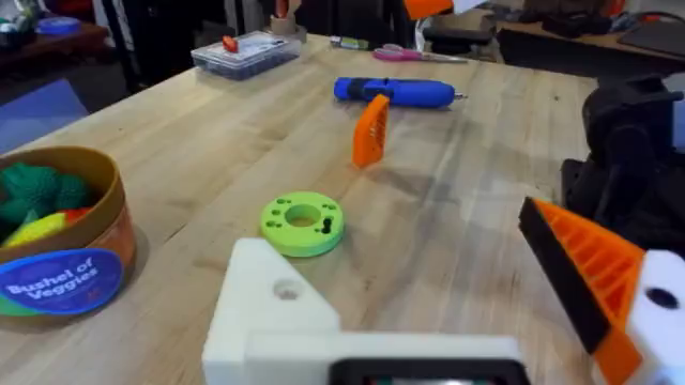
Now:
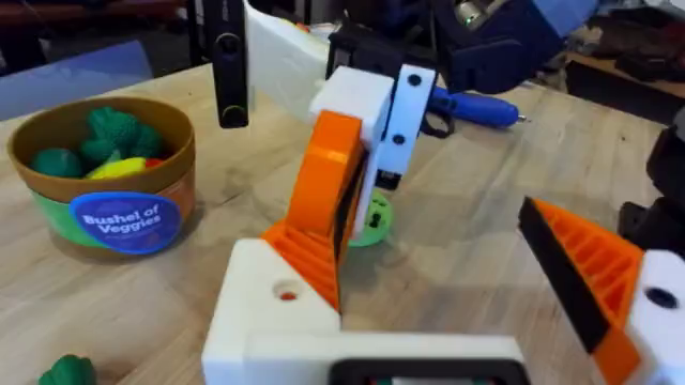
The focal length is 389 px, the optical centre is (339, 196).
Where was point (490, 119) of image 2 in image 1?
[429, 102]
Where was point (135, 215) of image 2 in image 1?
[67, 274]
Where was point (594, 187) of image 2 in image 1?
[535, 151]
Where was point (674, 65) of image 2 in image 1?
[596, 18]
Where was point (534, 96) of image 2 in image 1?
[468, 71]
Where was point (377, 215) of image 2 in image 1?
[328, 220]
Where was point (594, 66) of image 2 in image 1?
[523, 31]
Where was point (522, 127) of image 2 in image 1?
[460, 104]
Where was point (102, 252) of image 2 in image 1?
[39, 319]
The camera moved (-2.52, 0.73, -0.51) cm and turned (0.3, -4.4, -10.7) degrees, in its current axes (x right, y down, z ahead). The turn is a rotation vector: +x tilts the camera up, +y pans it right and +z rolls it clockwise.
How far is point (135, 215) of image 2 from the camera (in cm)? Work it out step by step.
Same point in image 1: (67, 274)
Lens distortion: small
Without the rotation = (67, 274) rotated by (-0.3, 4.4, 10.7) degrees = (100, 226)
Parallax in x = 100 - 135 = -35 px
Pixels from centre = 100 - 339 = -239 px
Depth = (focal length · move right - pixels from centre · move ahead) / parallax = (389 · (-2.52) - (-239) · (-0.51)) / (-35) = (-980.28 - 121.89) / (-35) = -1102.17 / (-35) = 31.5 cm
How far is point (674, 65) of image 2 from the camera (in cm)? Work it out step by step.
Same point in image 1: (596, 18)
Lens distortion: small
Without the rotation = (596, 18) rotated by (-0.3, 4.4, 10.7) degrees = (671, 66)
Parallax in x = 671 - 674 = -3 px, too small to triangulate
Depth by eye ≈ 166.9 cm
